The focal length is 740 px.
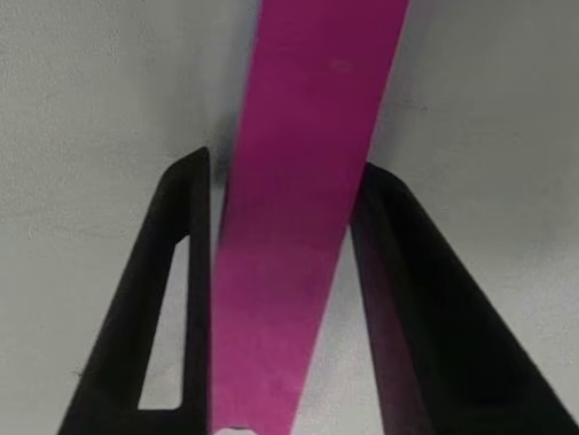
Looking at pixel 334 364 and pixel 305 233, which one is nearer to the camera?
pixel 305 233

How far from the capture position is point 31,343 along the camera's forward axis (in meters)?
0.142

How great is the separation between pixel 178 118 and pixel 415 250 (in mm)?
44

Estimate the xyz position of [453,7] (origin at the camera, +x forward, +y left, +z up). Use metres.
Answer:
(0.114, -0.025, 0.032)

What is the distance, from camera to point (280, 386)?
132mm

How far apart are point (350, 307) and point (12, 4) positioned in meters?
0.078

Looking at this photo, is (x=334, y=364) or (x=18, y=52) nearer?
(x=18, y=52)

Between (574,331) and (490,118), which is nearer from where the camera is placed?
(490,118)

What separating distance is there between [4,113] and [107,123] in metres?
0.017

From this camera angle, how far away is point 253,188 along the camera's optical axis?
11.1 cm

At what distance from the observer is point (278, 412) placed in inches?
5.33

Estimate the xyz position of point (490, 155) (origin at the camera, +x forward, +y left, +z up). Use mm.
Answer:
(127, -33, 10)

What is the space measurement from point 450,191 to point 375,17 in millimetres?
42

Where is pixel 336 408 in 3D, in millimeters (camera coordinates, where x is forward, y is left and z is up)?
(154, -9, -39)

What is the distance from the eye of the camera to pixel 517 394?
0.266 ft

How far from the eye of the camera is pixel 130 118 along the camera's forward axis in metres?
0.120

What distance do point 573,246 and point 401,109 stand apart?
0.137 ft

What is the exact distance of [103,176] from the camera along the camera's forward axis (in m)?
0.125

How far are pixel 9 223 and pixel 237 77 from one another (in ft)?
0.161

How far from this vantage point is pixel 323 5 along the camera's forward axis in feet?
0.317

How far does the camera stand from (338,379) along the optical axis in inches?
5.87
